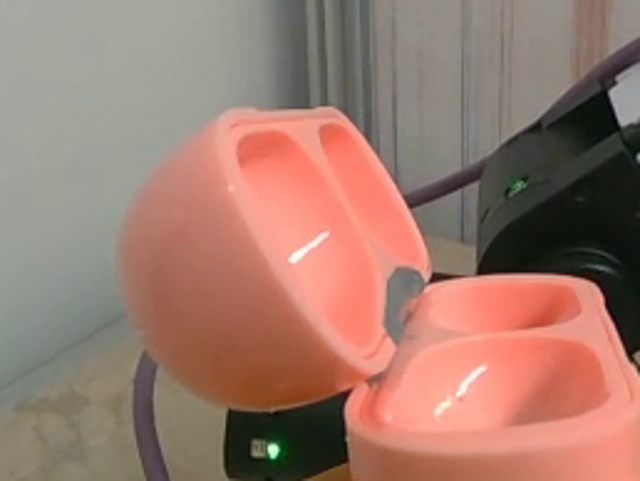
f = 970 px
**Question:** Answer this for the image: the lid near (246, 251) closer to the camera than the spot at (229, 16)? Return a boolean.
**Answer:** true

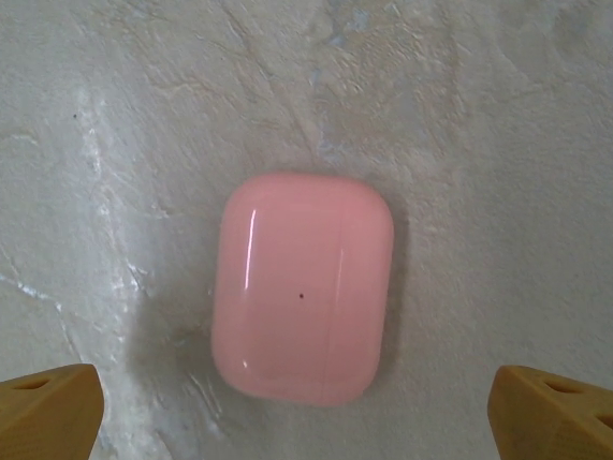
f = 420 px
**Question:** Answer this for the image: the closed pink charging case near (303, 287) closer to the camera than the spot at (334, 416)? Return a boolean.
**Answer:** true

